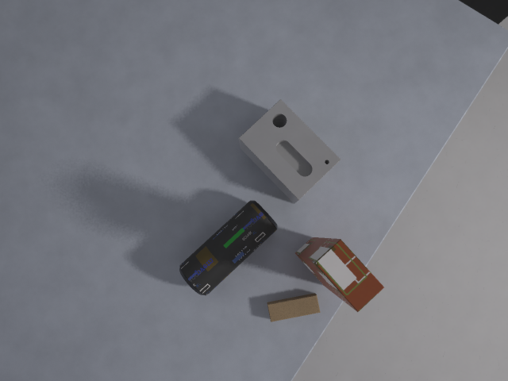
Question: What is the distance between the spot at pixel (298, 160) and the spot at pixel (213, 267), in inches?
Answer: 7

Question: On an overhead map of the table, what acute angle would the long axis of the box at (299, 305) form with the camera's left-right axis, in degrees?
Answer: 11

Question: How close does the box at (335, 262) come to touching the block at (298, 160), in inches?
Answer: 2

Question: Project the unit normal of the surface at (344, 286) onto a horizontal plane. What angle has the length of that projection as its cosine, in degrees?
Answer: 90

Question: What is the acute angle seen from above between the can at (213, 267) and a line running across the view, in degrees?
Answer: 43

